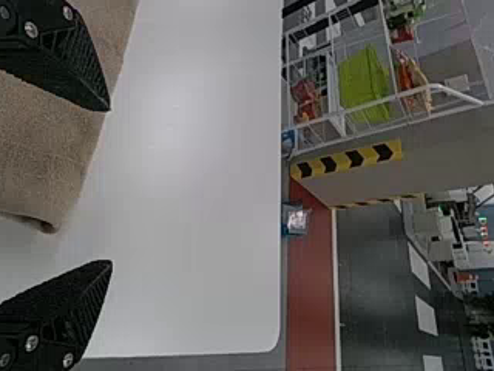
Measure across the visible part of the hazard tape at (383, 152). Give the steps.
True size: about 79.3 cm
Edge pixels: (291, 172), (401, 148)
Size in pixels = sqrt((401 - 291)^2 + (172 - 148)^2) = 113 px
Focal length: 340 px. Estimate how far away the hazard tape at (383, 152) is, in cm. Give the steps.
Depth = focal length * true size / size in pixels = 340 * 79.3 / 113 = 238.6 cm
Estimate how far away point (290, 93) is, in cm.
190.5
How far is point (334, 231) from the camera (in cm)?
322.8
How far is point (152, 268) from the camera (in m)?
0.375
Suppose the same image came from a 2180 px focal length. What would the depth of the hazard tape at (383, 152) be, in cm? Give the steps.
Depth = focal length * true size / size in pixels = 2180 * 79.3 / 113 = 1529.9 cm
